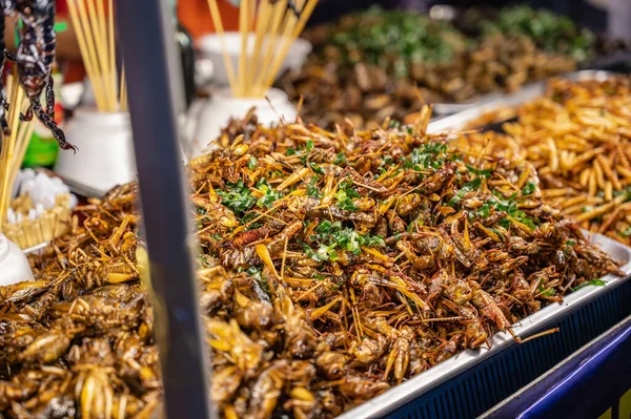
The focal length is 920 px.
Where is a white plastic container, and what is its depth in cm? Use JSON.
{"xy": [235, 50], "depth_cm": 135.1}
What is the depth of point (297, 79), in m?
1.505
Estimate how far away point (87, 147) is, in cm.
113.3
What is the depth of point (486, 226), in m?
0.940
